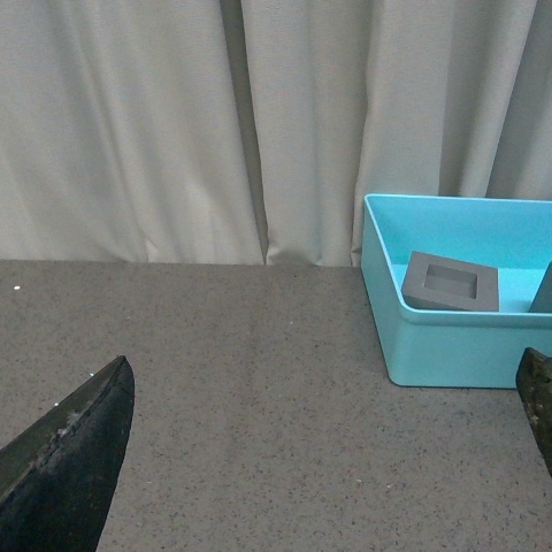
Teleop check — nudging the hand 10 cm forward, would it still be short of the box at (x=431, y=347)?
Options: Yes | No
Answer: Yes
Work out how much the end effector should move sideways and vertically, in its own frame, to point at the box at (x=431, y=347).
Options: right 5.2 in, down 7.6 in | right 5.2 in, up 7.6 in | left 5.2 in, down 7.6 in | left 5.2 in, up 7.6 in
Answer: right 5.2 in, down 7.6 in
